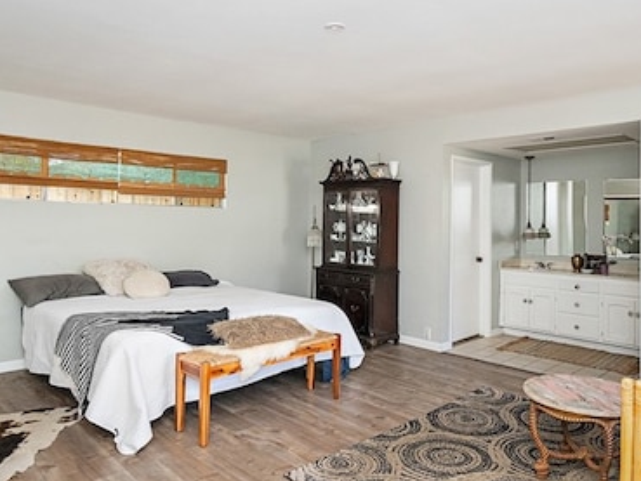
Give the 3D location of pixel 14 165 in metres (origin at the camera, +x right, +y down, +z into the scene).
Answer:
(-2.66, -0.66, 4.66)

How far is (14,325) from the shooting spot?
468 centimetres

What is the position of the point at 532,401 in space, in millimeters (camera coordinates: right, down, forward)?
(1149, 869, 2665)

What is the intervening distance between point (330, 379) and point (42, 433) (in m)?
2.08

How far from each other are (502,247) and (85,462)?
194 inches

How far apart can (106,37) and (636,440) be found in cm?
327

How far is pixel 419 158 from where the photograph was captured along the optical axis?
214 inches

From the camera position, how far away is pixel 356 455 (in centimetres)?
291

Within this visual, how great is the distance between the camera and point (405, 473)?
2704 millimetres

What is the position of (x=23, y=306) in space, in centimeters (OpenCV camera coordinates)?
(-257, 57, 466)

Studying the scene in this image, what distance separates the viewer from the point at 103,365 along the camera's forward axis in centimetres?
321

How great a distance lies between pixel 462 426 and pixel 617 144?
382cm

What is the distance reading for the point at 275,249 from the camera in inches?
253

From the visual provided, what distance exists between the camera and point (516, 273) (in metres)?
5.90

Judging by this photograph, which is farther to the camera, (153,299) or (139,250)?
(139,250)

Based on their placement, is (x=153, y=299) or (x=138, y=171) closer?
(x=153, y=299)

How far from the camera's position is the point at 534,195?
6247 mm

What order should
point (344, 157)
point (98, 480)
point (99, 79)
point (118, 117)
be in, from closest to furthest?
1. point (98, 480)
2. point (99, 79)
3. point (118, 117)
4. point (344, 157)

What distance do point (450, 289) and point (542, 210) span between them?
5.99ft

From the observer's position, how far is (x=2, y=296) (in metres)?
4.63

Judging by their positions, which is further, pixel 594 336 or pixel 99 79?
pixel 594 336

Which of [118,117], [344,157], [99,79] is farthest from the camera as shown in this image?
[344,157]

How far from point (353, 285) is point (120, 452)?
304 centimetres
